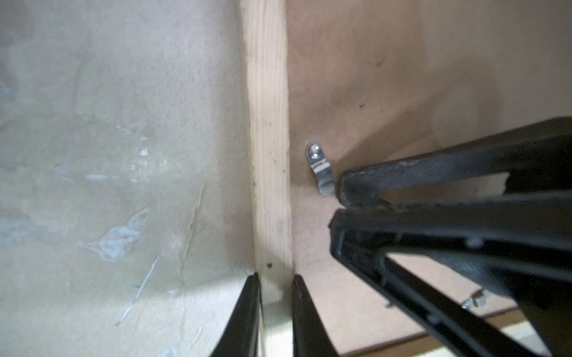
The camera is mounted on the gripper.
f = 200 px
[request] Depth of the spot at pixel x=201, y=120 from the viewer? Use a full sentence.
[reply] In camera coordinates, the spot at pixel x=201, y=120 has a depth of 84 millimetres.
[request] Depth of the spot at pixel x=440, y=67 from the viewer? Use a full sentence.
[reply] In camera coordinates, the spot at pixel x=440, y=67 has a depth of 99 millimetres.
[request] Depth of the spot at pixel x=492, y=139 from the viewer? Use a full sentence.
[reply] In camera coordinates, the spot at pixel x=492, y=139 has a depth of 71 millimetres.
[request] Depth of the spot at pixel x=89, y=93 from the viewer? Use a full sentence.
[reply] In camera coordinates, the spot at pixel x=89, y=93 has a depth of 75 millimetres.
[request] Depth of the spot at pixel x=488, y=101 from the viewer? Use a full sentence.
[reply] In camera coordinates, the spot at pixel x=488, y=101 has a depth of 110 millimetres.
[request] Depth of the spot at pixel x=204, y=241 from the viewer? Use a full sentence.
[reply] In camera coordinates, the spot at pixel x=204, y=241 has a depth of 96 millimetres.
